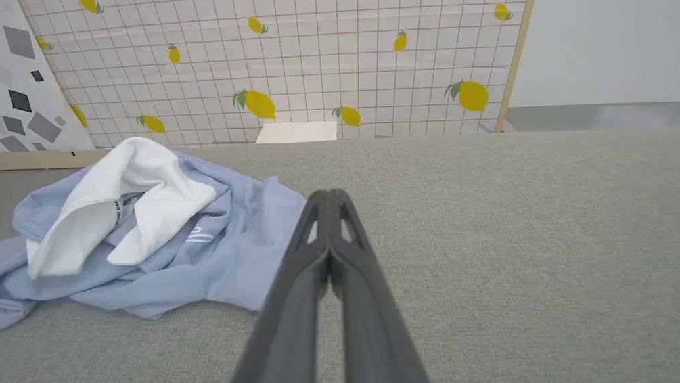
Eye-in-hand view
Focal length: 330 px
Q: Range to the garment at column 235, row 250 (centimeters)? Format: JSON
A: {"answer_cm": 25}
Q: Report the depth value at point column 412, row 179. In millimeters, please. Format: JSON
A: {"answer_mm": 359}
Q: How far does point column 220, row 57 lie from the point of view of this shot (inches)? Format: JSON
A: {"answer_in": 32}
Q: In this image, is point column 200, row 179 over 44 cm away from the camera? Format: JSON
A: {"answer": false}
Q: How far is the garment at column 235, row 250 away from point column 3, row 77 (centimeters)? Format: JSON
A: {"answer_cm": 112}
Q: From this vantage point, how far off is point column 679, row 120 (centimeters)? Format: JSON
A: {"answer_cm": 114}
